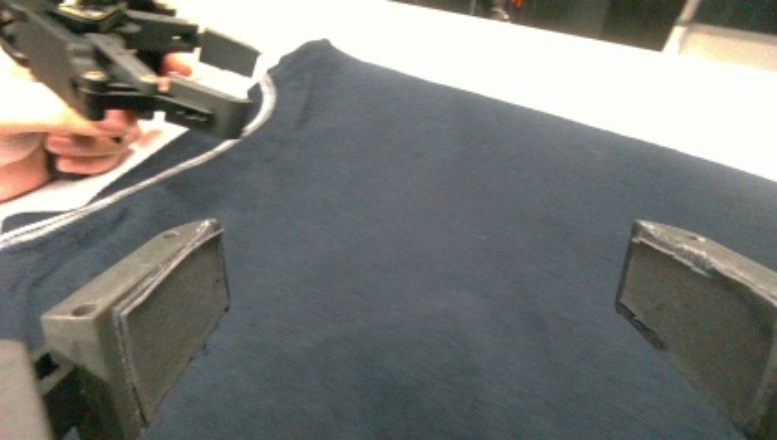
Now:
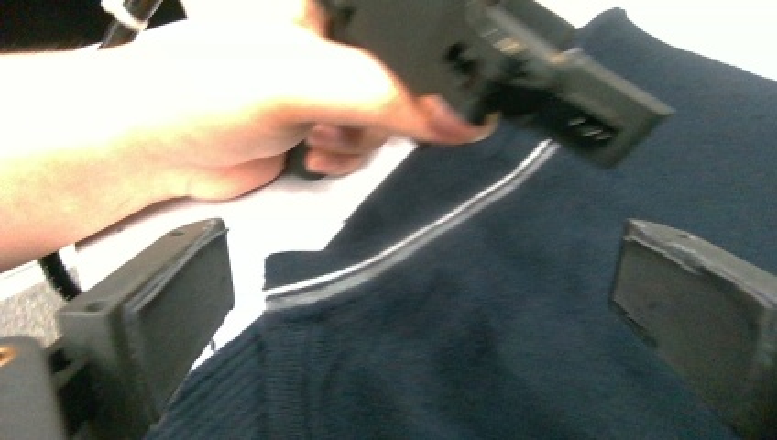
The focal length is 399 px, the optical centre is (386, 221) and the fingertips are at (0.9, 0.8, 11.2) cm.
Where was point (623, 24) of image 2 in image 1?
[326, 49]
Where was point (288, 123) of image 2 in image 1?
[2, 136]
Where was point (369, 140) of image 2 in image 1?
[103, 144]
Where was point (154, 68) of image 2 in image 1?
out of view
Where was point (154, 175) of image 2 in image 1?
out of view
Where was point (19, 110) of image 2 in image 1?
out of view
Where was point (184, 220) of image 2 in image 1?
out of view
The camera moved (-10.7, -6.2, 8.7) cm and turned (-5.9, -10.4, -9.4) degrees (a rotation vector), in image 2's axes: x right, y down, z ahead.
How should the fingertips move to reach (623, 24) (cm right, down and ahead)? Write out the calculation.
Match in image 1: (326, 49)
Lens distortion: small
With the camera's turn undone = (326, 49) rotated by (5.9, 10.4, 9.4) degrees = (431, -3)
Shift in x = 431 - 623 = -192 px
Pixels from centre = 431 - 386 = 45 px
Depth = (focal length × move right - pixels from centre × move ahead) / shift = (399 × (-10.7) - 45 × 8.7) / (-192) = (-4269.3 - 391.5) / (-192) = -4660.8 / (-192) = 24.3 cm
Right of the camera ≈ 14.6 cm
Down from the camera ≈ -12.1 cm
From the fingertips = (right, down, depth) - fingertips = (14.6, -12.1, 24.3) - (0.9, 0.8, 11.2) = (13.7, -12.9, 13.1) cm
If I closed now, would that point be between the fingertips? no
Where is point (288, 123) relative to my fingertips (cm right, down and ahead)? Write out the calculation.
Match in image 1: (2, 136)
Lens distortion: small
With the camera's turn undone = (2, 136) rotated by (5.9, 10.4, 9.4) degrees = (131, 56)
Shift in x = 131 - 288 = -157 px
Pixels from centre = 131 - 386 = -255 px
Depth = (focal length × move right - pixels from centre × move ahead) / shift = (399 × (-10.7) - (-255) × 8.7) / (-157) = (-4269.3 - (-2218.5)) / (-157) = -2050.8 / (-157) = 13.1 cm
Right of the camera = (x - centre x) × depth / focal length = (288 - 386) × 13.1 / 399 = -3.2 cm
Down from the camera = (y - centre y) × depth / focal length = (123 - 221) × 13.1 / 399 = -3.2 cm
From the fingertips = (right, down, depth) - fingertips = (-3.2, -3.2, 13.1) - (0.9, 0.8, 11.2) = (-4.1, -4.0, 1.9) cm
If I closed now, would that point be between the fingertips? no
